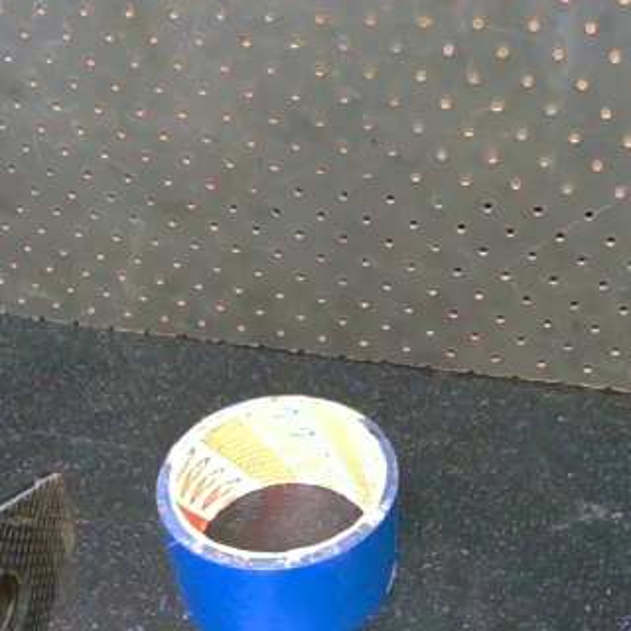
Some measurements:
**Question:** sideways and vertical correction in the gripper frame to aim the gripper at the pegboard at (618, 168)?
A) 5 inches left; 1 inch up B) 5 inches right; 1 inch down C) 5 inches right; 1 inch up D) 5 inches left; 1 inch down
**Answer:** B

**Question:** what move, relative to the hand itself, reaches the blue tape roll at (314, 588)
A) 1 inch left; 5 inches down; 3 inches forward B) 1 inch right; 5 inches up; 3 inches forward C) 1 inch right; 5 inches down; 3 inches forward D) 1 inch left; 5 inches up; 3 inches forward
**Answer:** A

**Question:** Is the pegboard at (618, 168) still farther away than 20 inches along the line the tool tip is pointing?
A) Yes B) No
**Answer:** B

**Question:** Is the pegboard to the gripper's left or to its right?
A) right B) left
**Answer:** A

